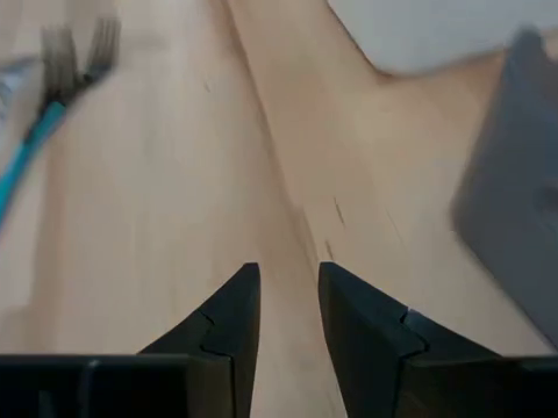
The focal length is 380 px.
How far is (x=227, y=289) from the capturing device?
0.084 m

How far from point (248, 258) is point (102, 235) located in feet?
0.267

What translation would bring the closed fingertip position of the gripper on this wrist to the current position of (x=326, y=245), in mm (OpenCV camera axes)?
(17, -2, 71)

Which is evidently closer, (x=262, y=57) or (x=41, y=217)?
(x=41, y=217)

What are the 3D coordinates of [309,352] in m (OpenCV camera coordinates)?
(0.013, 0.059, 0.155)

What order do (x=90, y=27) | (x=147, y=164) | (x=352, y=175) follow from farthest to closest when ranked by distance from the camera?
(x=90, y=27), (x=147, y=164), (x=352, y=175)

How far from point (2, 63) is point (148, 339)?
0.279m

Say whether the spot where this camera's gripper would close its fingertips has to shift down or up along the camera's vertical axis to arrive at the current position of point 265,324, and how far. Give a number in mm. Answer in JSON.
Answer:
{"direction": "down", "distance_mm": 31}

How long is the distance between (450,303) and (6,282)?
0.215m

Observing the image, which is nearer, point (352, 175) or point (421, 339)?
point (421, 339)

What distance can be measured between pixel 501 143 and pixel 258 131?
13.3 cm

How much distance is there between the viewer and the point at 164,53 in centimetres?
27.7

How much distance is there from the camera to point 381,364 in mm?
69

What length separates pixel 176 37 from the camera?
286mm

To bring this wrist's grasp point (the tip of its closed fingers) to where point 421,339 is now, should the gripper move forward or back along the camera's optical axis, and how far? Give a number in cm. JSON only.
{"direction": "back", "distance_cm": 4.4}

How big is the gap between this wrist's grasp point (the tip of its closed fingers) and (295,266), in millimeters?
67

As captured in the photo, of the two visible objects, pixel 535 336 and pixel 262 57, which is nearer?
pixel 535 336

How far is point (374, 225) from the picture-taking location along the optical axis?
0.183 metres

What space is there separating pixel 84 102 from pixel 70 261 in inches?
4.94

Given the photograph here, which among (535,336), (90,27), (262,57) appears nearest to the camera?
(535,336)

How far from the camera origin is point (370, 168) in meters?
0.201

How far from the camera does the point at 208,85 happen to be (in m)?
0.251

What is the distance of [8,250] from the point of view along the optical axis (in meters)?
0.198

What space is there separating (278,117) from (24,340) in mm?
177

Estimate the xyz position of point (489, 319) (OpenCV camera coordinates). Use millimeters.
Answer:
(85, 45, 156)

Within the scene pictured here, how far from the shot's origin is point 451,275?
0.547 ft

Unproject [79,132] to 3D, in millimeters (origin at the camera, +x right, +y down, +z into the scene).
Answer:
(-132, -50, 242)
